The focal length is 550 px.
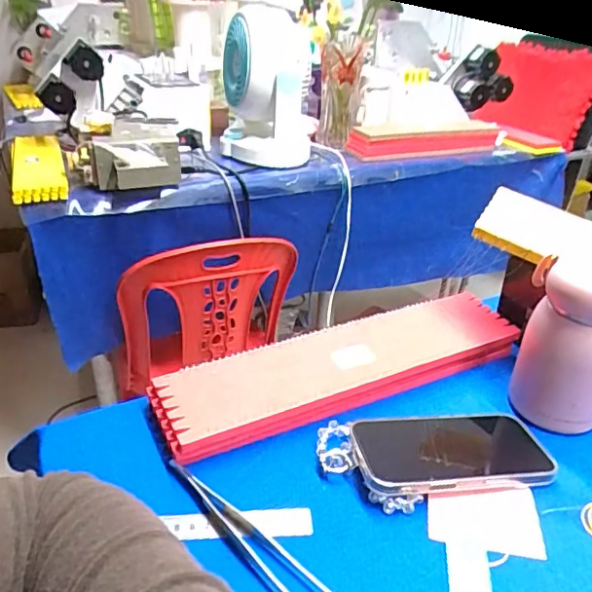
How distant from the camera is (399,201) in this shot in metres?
1.231

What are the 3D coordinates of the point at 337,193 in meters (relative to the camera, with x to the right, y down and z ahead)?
(0.085, -0.212, 1.144)

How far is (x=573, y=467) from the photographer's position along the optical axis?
17.23 inches

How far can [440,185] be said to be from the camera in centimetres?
124.7

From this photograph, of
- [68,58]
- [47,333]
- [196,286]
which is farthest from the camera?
[47,333]

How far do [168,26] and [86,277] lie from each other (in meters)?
0.668

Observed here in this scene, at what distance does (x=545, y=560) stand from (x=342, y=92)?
1.106 m

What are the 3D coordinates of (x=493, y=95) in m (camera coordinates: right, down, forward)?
(0.504, -0.512, 1.418)

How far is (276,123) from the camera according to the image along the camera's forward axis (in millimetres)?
1088

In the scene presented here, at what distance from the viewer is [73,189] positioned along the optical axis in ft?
3.245

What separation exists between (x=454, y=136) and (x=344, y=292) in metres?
0.436

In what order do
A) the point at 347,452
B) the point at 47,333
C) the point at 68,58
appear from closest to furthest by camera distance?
1. the point at 347,452
2. the point at 68,58
3. the point at 47,333

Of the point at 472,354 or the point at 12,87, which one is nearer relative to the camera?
the point at 472,354

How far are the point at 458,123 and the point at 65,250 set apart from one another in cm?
99.1

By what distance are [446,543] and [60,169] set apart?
89.9 cm

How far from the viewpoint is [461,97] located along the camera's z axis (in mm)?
1375

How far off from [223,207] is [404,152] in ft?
1.371

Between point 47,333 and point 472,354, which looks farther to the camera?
point 47,333

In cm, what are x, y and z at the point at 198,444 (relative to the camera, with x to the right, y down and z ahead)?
(-7.4, 11.2, 41.8)

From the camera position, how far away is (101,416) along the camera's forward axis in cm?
48.0

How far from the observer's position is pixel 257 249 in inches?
39.75

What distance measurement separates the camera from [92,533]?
10.17 inches

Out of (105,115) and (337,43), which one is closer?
(105,115)
